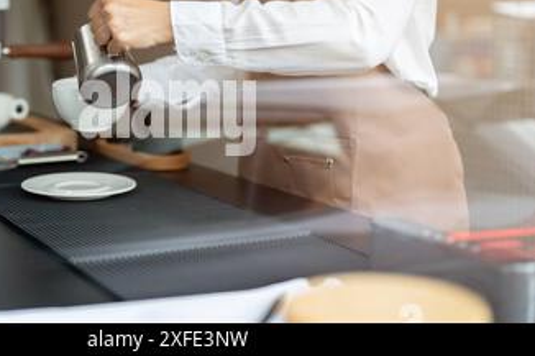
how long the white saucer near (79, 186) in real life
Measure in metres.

~0.15 m

